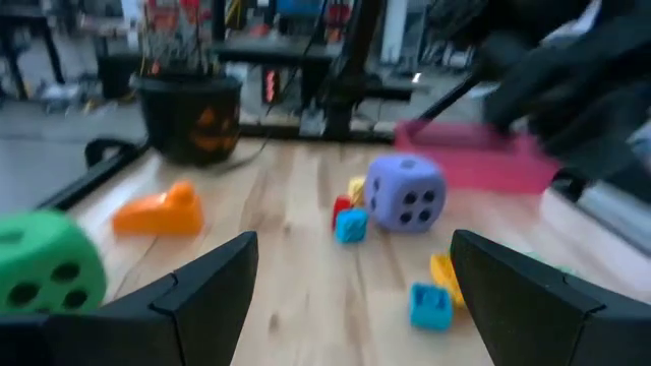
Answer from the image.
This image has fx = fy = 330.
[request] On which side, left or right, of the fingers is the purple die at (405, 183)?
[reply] right
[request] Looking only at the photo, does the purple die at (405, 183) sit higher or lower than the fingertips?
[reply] higher
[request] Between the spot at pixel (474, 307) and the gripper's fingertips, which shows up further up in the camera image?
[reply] the gripper's fingertips
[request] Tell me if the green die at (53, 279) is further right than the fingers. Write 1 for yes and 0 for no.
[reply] 0
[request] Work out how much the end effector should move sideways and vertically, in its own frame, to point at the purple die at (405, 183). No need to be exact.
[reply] right by 8 centimeters, down by 7 centimeters
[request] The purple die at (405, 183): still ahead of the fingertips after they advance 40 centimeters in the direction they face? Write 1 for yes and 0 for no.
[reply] 0
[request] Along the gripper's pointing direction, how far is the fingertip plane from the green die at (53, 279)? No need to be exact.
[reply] about 10 centimeters
